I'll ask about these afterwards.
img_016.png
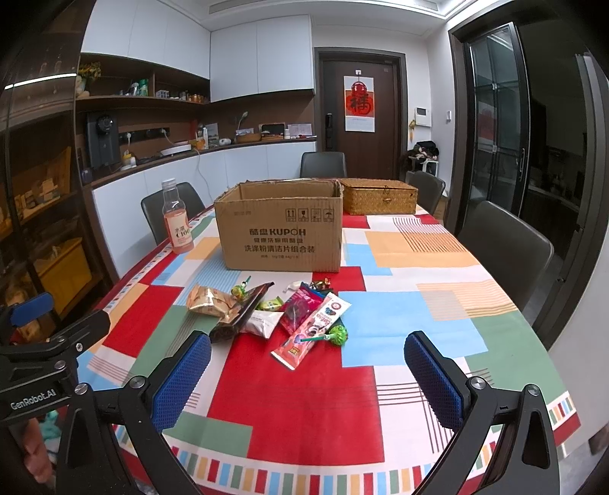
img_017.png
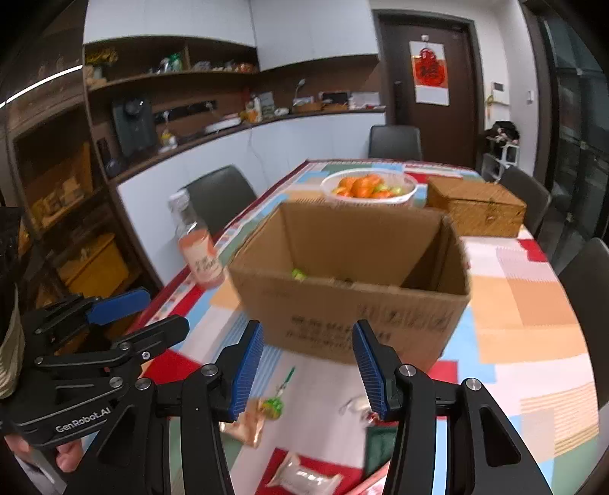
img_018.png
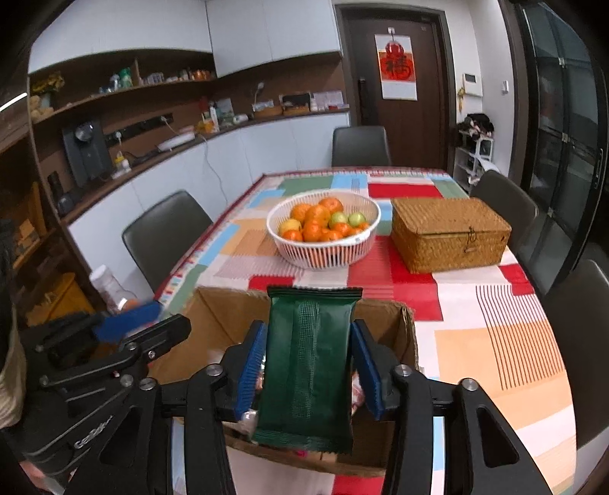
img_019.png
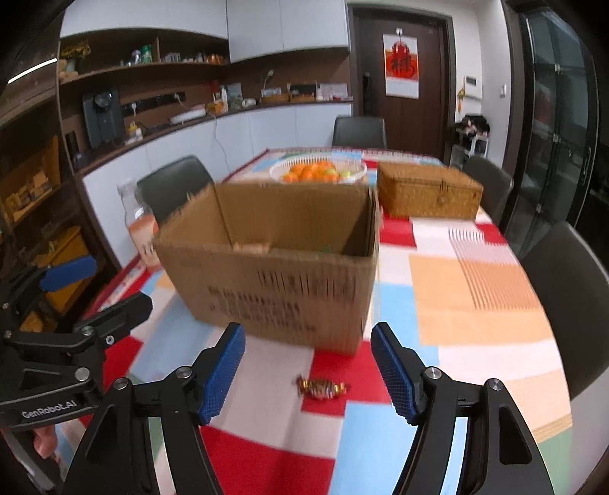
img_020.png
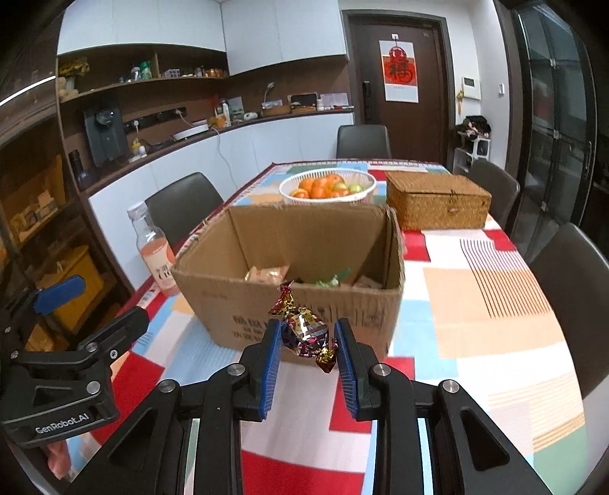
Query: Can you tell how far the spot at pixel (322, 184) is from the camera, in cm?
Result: About 60.6 centimeters.
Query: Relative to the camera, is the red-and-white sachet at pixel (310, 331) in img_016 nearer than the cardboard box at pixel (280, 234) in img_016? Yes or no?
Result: yes
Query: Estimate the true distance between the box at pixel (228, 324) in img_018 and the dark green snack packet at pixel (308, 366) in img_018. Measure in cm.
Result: 21.3 centimeters
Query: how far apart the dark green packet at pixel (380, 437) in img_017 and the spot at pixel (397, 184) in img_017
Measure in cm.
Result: roughly 63.6 centimeters
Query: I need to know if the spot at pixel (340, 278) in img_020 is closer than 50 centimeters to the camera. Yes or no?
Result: yes
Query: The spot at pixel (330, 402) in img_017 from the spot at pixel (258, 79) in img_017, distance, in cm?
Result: About 261.7 centimeters.
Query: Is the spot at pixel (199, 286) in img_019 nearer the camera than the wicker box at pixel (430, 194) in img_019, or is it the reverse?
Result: The spot at pixel (199, 286) in img_019 is closer to the camera.
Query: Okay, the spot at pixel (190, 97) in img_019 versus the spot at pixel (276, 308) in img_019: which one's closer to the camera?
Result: The spot at pixel (276, 308) in img_019 is closer to the camera.
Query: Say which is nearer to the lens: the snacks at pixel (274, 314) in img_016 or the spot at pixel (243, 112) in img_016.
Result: That's the snacks at pixel (274, 314) in img_016.
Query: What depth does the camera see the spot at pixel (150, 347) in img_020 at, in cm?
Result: About 31.7 centimeters.
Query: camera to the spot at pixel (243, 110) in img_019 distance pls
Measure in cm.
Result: About 162.4 centimeters.
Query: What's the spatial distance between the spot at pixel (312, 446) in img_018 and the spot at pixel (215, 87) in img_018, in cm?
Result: Roughly 254.6 centimeters in a straight line.
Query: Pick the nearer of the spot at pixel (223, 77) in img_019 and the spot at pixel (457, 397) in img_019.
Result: The closer one is the spot at pixel (457, 397) in img_019.
